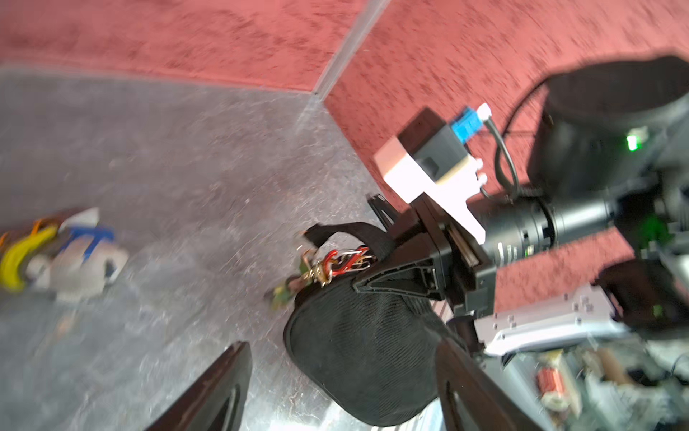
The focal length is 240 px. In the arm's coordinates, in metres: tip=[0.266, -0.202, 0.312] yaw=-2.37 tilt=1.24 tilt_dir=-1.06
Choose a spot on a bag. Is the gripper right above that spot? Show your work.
Bag: pixel (362, 342)
Where the gripper would land: (188, 402)
Gap right in the picture ≈ 0.113 m
Gap up in the picture ≈ 0.040 m
Picture right, in the arm's axes = (cos(yaw), sin(yaw)) = (cos(-2.37), sin(-2.37)) = (-0.717, -0.697)
Picture up, in the arm's axes = (-sin(yaw), cos(yaw)) = (0.697, -0.717)
Move = gap right × picture right + gap up × picture up = 0.113 × (-0.717, -0.697) + 0.040 × (0.697, -0.717) = (-0.053, -0.107) m
Target = tip + move = (0.266, -0.202) + (-0.053, -0.107) = (0.213, -0.309) m
Distance to move = √((-0.053)² + (-0.107)²) = 0.119 m
Lined up (within 0.02 m)? 0.119 ≥ 0.02, so no
